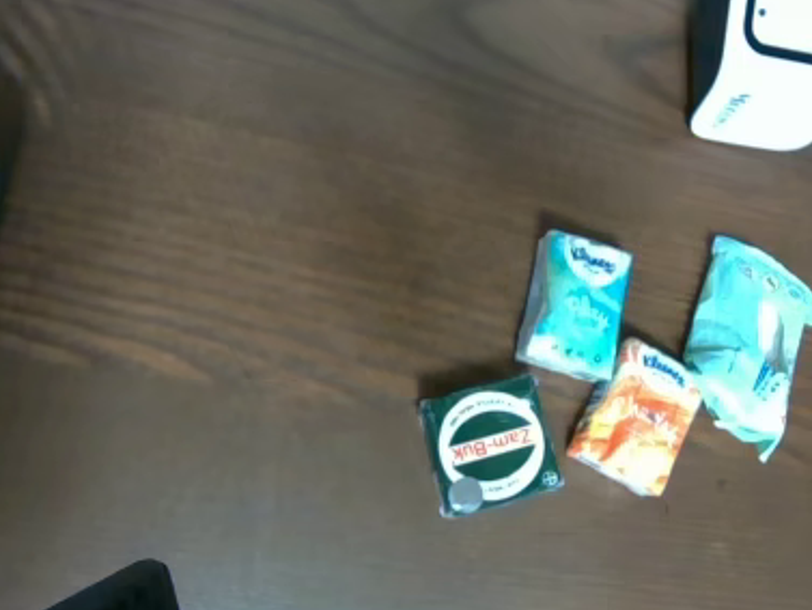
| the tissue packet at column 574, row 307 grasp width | 53 millimetres |
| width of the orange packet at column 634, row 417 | 55 millimetres |
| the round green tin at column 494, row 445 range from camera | 363 millimetres |
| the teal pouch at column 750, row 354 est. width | 61 millimetres |
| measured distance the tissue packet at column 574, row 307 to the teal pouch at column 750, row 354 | 103 millimetres |
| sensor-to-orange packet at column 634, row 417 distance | 375 millimetres |
